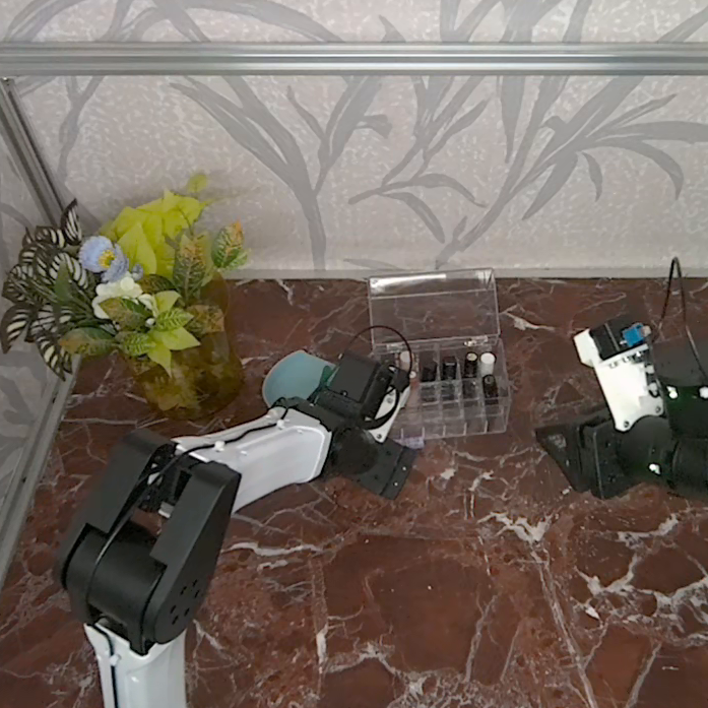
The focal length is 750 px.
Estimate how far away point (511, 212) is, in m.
1.190
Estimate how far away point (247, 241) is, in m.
1.219
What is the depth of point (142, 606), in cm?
49.8
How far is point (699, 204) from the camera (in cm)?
118.2
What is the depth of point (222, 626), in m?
0.877
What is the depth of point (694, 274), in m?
1.258
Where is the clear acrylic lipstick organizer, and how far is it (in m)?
(452, 315), 1.183 m
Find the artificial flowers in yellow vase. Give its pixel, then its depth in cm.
(145, 287), 89.8 cm
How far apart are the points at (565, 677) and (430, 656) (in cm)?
15.3
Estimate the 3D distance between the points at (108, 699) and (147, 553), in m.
0.169
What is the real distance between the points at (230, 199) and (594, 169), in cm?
56.1
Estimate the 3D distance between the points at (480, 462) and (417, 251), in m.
0.397
